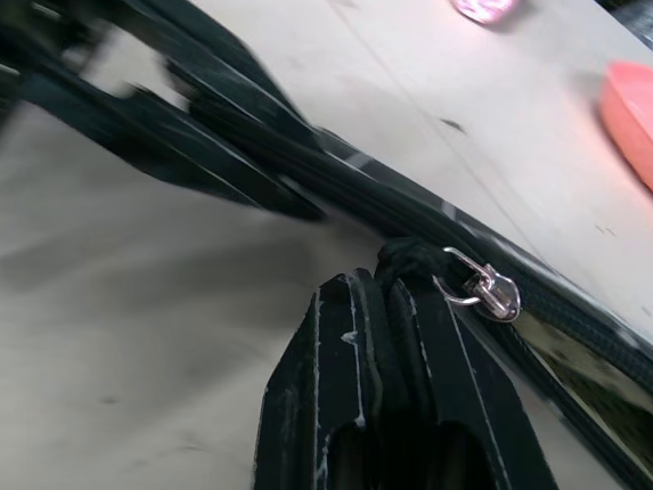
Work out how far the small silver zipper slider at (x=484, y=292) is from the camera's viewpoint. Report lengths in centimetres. 9.6
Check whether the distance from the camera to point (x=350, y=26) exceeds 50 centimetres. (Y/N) N.
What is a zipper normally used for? It is used to open and close things such as bags, pouches or clothing.
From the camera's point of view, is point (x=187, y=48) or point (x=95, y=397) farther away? point (x=95, y=397)
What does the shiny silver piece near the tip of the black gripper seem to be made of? Shiny metal
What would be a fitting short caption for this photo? Black robot gripper at a zipper pull
